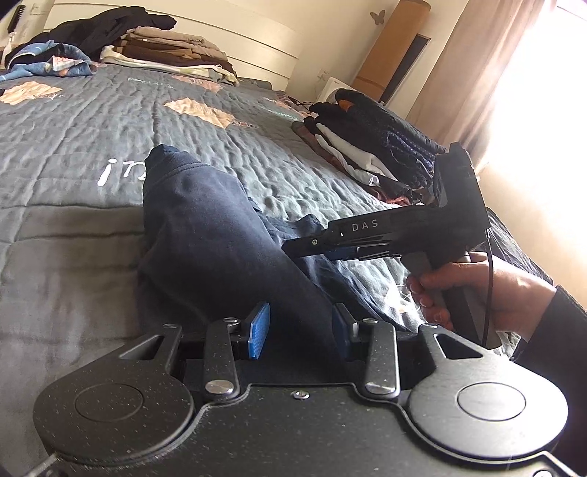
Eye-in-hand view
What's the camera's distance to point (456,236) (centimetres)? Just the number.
18.9
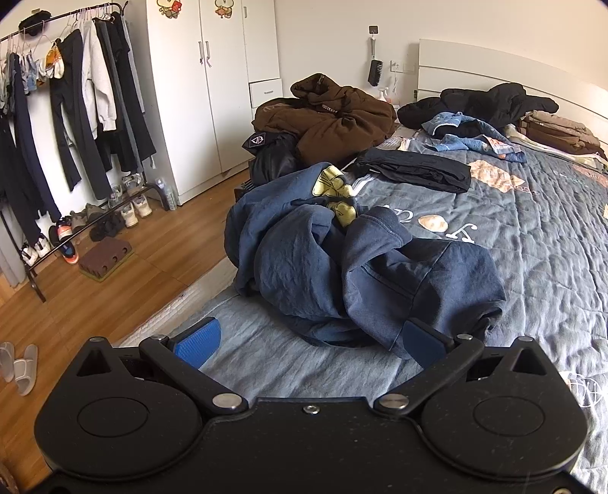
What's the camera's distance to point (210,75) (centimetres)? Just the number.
149.9
